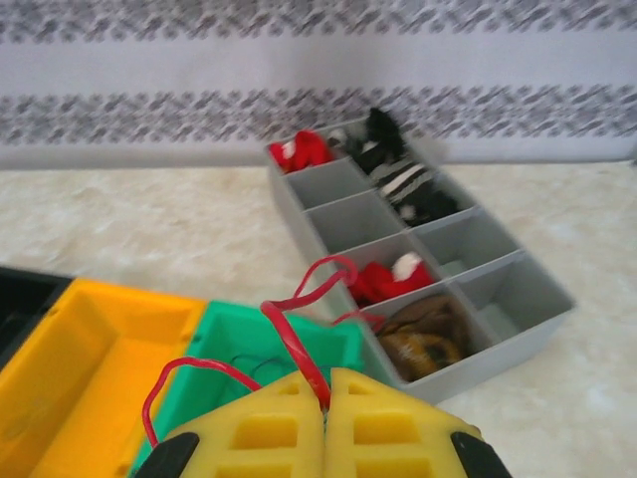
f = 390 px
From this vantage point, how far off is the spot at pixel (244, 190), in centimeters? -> 51.7 centimeters.
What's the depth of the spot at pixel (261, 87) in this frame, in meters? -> 0.482 meters.
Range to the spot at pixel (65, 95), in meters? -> 0.494 meters.
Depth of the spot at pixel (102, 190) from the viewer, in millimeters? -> 528 millimeters.
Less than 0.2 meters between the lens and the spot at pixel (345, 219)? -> No.
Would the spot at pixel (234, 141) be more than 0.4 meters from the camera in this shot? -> Yes.
